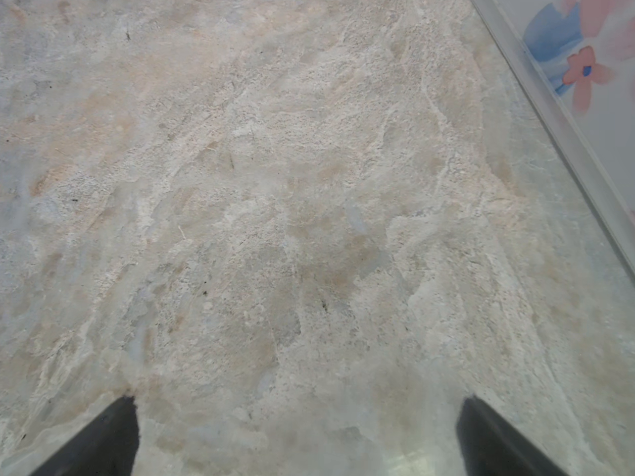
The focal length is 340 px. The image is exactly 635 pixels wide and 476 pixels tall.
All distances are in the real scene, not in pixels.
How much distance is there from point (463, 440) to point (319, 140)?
205mm

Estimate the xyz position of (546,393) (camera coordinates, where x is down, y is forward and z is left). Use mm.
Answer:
(84, 205, -133)

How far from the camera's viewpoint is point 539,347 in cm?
21.2

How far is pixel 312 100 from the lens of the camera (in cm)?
26.9

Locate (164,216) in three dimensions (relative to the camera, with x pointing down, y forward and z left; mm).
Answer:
(-15, 241, 110)

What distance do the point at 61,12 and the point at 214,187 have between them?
23.9cm

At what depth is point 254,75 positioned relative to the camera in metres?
0.278

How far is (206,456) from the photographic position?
196 millimetres

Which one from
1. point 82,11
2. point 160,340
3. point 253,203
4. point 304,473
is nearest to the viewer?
point 304,473

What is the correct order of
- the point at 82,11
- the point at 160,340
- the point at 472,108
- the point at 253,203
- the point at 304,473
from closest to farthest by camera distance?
the point at 304,473 < the point at 160,340 < the point at 253,203 < the point at 472,108 < the point at 82,11

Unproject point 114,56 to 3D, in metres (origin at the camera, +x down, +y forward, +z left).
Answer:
(-0.149, 0.287, 0.178)

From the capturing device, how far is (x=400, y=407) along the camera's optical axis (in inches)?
8.00

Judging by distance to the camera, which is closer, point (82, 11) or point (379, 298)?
point (379, 298)

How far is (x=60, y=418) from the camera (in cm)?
20.3

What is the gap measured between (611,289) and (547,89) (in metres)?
0.202

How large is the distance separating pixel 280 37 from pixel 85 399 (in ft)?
0.947

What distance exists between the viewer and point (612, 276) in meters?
0.225

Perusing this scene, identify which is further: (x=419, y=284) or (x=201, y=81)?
(x=201, y=81)

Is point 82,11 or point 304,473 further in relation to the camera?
point 82,11

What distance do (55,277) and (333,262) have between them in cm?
19.0

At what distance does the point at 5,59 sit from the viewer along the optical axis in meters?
0.288

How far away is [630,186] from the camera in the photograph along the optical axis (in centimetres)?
28.3

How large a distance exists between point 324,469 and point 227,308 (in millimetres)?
103
